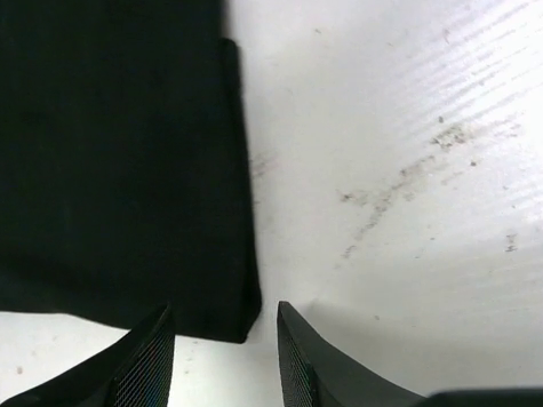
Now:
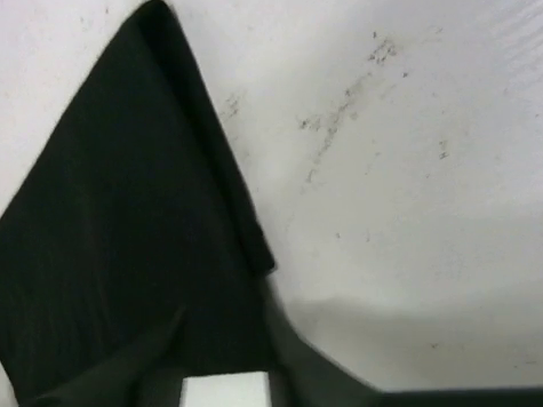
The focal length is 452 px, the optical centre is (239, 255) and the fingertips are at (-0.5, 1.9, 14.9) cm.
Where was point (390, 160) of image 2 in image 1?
[447, 246]
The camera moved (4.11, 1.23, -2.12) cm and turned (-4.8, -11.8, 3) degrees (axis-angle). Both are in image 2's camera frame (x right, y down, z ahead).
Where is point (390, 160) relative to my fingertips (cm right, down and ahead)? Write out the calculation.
Same point in image 1: (447, 246)
Lens distortion: small
With the camera's turn undone = (447, 246) rotated by (4.8, 11.8, -3) degrees = (574, 189)
Shift in x = 574 - 390 = 184 px
Pixels from centre = 574 - 239 = 335 px
Depth = (focal length * move right - pixels from centre * move ahead) / shift = (452 * 4.11 - 335 * (-2.12)) / 184 = (1857.72 - (-710.2)) / 184 = 2567.92 / 184 = 14.0 cm
Right of the camera = (x - centre x) * depth / focal length = (390 - 239) * 14.0 / 452 = 4.7 cm
Down from the camera = (y - centre y) * depth / focal length = (160 - 255) * 14.0 / 452 = -2.9 cm
From the fingertips = (right, down, depth) - fingertips = (4.7, -2.9, 14.0) - (-0.5, 1.9, 14.9) = (5.2, -4.8, -0.9) cm
Between the fingers? no
